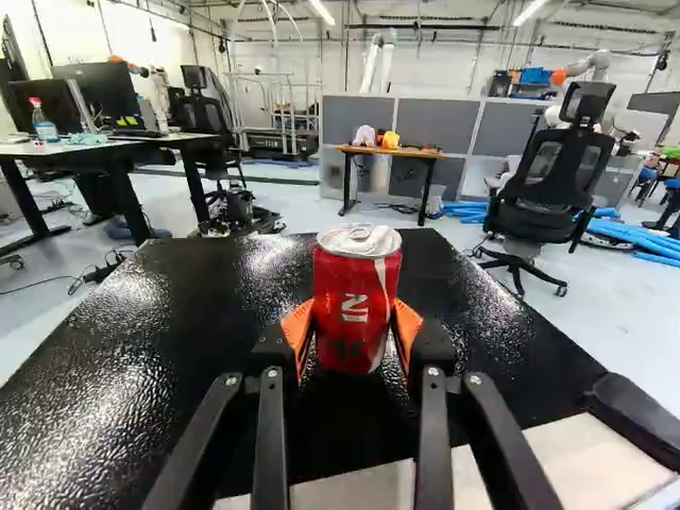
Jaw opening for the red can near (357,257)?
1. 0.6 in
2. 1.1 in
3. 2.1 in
3
